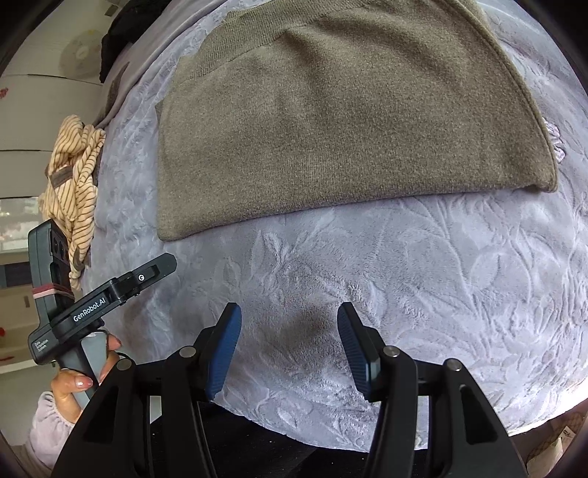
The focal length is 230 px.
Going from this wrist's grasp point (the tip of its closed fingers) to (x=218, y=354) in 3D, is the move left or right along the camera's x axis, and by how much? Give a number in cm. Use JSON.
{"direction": "left", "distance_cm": 3.0}

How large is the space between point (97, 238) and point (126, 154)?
28.0 cm

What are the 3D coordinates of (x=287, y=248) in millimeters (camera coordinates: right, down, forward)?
(-1, -3, 176)

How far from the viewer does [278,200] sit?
170 millimetres

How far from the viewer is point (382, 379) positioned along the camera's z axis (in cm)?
6.8

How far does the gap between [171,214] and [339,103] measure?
220 millimetres

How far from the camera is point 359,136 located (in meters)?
0.13

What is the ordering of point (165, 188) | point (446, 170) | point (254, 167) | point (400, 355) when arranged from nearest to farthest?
point (400, 355) < point (446, 170) < point (254, 167) < point (165, 188)

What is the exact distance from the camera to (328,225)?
0.16 m

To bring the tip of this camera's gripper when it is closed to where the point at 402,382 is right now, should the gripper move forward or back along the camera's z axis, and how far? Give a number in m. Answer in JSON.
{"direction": "back", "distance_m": 0.070}

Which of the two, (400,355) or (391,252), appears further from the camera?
(391,252)

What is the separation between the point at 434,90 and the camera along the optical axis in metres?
0.10

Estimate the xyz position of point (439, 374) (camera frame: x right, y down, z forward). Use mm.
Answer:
(58, 48, 64)

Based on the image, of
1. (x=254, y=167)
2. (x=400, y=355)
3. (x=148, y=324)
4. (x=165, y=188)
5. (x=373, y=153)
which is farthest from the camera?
(x=148, y=324)

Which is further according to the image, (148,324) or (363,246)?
(148,324)

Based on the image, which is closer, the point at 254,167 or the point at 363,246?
the point at 363,246

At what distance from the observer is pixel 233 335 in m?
0.11

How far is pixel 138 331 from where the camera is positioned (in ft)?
1.10

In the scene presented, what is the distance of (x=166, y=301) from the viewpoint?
0.27 m

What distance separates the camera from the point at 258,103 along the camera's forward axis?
0.17 m

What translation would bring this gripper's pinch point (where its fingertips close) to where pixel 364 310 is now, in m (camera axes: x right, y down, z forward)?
(0.048, 0.002, 0.010)

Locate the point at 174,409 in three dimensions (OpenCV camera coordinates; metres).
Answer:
(-0.034, 0.047, 0.048)

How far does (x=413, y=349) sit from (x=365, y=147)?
0.14 meters

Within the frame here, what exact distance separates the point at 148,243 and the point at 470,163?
39.4 cm

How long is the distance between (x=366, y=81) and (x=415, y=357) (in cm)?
19.3

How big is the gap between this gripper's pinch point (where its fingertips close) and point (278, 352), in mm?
73

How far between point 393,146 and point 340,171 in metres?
0.04
